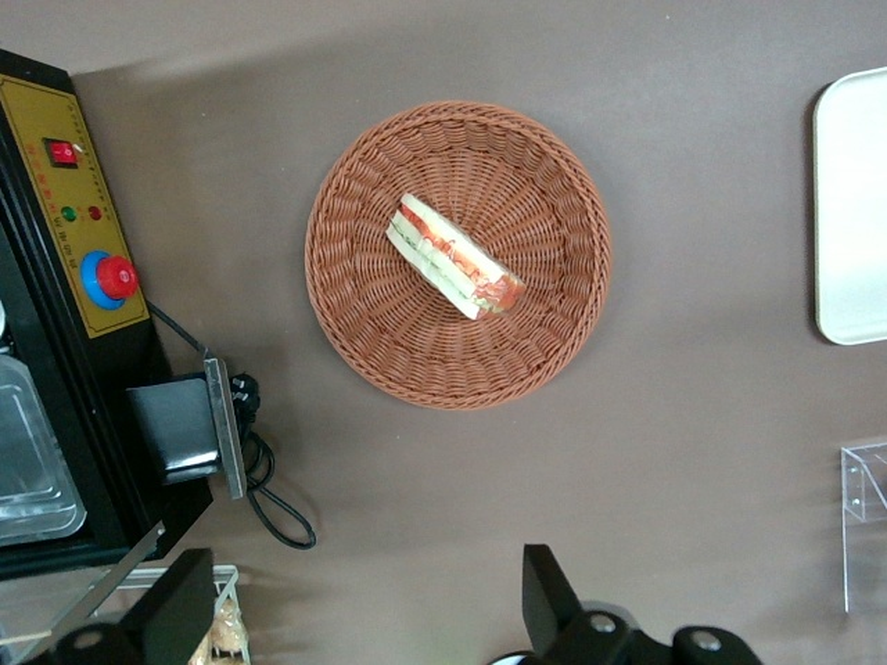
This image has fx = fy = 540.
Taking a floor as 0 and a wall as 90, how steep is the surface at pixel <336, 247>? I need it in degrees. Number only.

60

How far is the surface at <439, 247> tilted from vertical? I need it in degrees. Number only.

50

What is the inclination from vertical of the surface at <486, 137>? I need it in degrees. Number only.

27

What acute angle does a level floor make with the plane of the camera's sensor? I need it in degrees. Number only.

14

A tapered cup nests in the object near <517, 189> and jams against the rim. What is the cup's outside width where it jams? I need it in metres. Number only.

0.27

